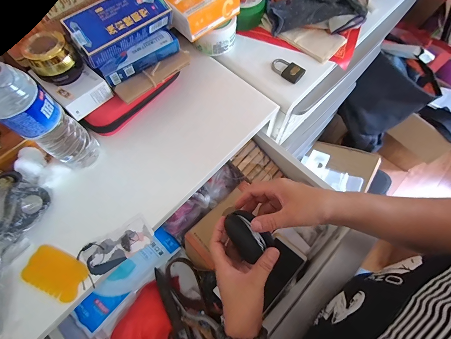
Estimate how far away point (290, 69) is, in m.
0.487
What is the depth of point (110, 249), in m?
0.366
